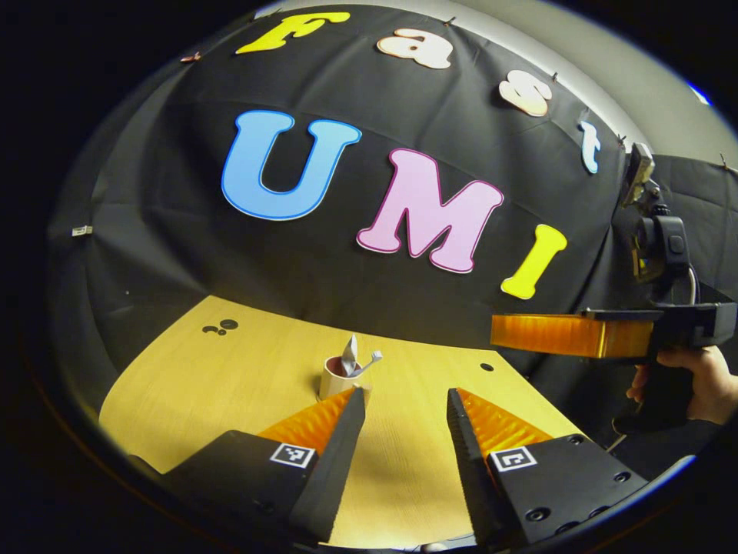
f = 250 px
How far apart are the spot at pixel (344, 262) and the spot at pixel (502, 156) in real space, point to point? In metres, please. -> around 0.576 metres
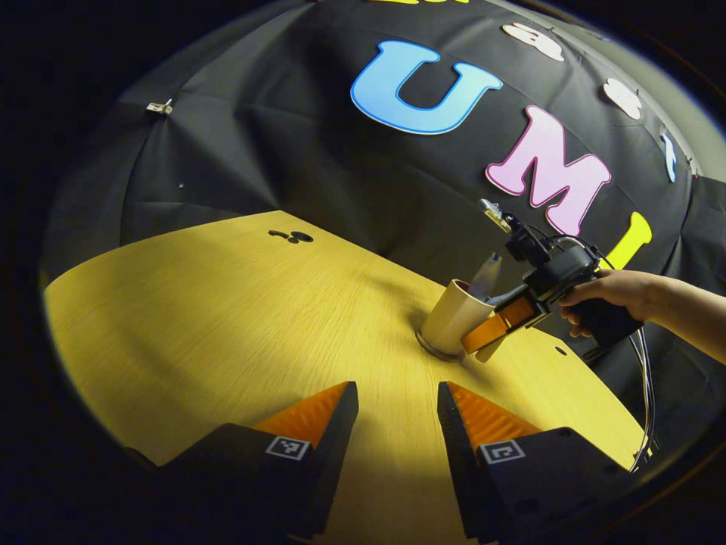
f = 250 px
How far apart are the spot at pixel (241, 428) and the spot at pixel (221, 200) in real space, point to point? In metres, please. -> around 0.639 metres
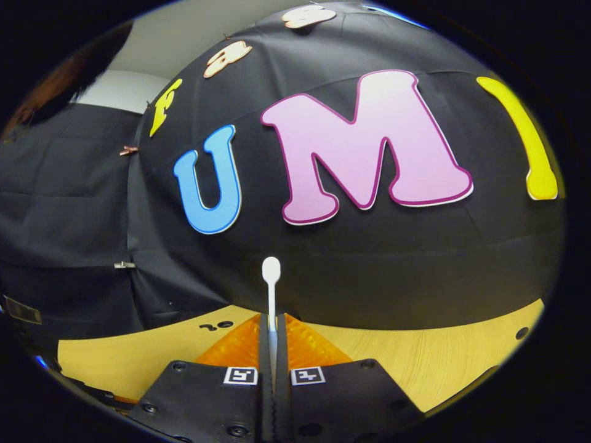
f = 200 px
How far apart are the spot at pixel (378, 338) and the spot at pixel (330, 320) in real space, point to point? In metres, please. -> around 0.133 metres
